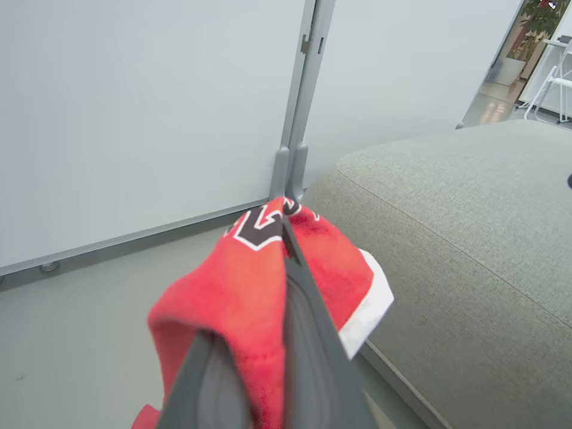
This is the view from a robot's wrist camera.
- Any seat in view?
- Yes
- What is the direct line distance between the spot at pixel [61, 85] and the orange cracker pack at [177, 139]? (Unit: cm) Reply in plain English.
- I can't spot any orange cracker pack.
- How far does the camera sit from the spot at pixel [160, 119]? (Unit: cm) Reply in plain English.
- Roughly 55.6 centimeters from the viewpoint.
- Judging from the image, how far is the spot at pixel [93, 24] from the spot at pixel [462, 135]? (Unit: cm) Reply in plain English.
- Somewhere around 77.5 centimeters.
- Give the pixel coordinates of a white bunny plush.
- I can't answer that: there isn't a white bunny plush in the photo.
